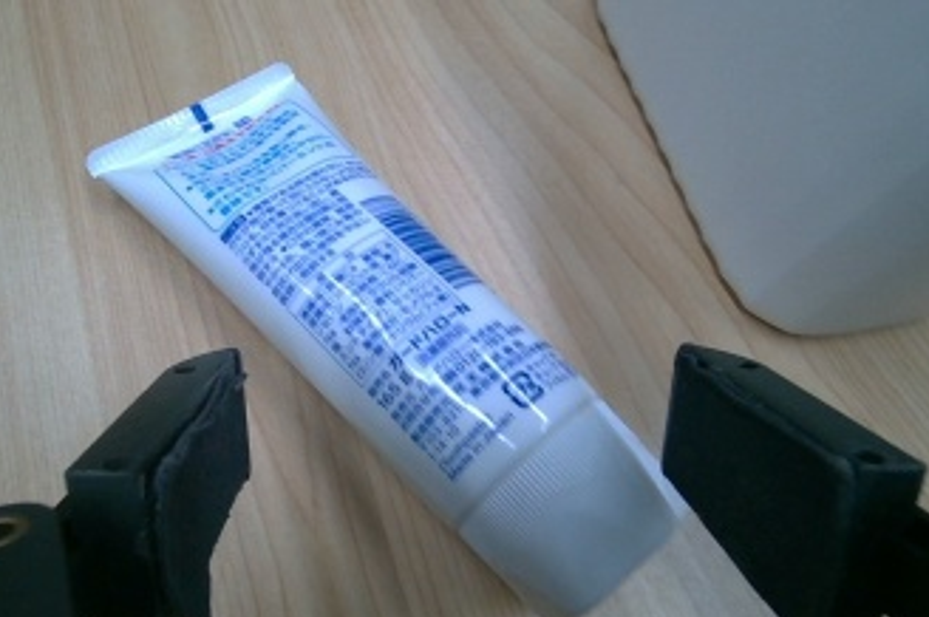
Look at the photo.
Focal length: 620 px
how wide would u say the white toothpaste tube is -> The real-world width of the white toothpaste tube is close to 0.039 m.
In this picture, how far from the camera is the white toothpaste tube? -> The white toothpaste tube sits 0.108 m from the camera.
